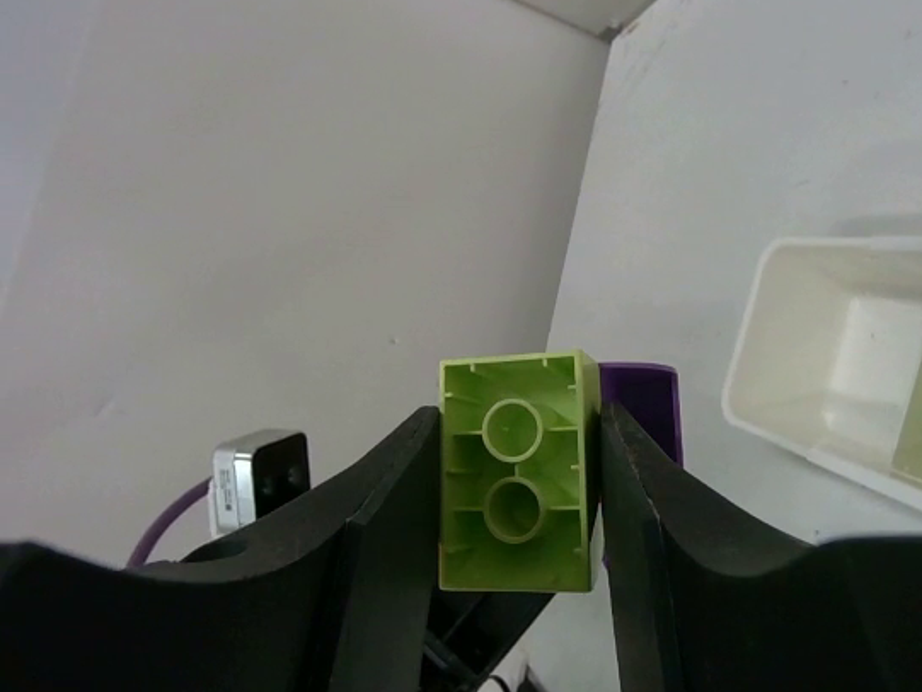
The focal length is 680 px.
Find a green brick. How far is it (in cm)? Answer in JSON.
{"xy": [518, 415], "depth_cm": 13.6}
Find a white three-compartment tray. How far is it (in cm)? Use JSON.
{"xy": [856, 324], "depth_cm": 35.5}
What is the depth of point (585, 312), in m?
0.705
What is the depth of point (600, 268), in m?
0.693
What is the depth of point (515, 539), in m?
0.125
